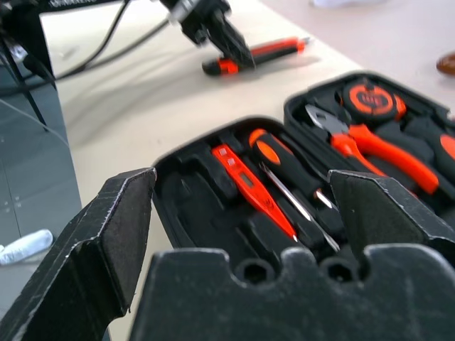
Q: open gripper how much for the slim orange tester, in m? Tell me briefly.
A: roughly 0.018 meters
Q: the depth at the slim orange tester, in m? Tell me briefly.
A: It's 0.232 meters away.
